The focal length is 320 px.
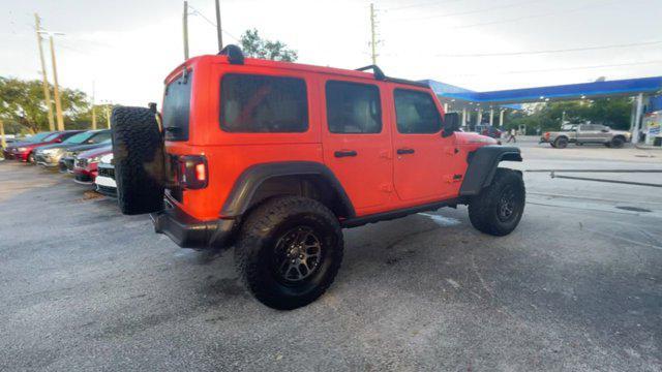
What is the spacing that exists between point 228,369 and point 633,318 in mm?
2841

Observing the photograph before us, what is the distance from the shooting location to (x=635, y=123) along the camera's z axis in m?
27.1

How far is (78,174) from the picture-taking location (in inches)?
267

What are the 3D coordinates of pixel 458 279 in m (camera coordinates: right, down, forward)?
(1.19, 0.87, 2.96)

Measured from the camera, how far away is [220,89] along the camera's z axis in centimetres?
230

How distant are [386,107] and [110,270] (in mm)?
3289

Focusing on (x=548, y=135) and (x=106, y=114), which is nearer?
(x=548, y=135)

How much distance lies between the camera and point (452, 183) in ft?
12.5

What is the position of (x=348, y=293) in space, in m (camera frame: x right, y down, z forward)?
(0.15, 0.93, 2.74)

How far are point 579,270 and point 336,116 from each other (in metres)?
2.82

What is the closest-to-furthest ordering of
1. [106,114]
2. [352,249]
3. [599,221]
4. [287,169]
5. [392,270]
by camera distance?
[287,169]
[392,270]
[352,249]
[599,221]
[106,114]

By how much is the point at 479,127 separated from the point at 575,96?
3215 centimetres

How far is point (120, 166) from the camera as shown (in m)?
2.45

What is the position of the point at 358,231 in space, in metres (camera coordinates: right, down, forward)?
(0.39, 0.65, 4.48)

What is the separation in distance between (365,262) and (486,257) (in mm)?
1325

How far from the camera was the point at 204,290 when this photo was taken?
2.83m

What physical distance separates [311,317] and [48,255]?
3421 millimetres

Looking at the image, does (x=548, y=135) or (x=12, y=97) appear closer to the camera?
(x=548, y=135)

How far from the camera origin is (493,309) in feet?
8.05

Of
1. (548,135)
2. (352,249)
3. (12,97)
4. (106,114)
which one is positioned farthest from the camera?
(106,114)

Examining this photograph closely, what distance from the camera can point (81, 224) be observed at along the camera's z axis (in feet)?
16.2

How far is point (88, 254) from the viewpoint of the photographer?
3734mm

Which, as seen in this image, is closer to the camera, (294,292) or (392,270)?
(294,292)
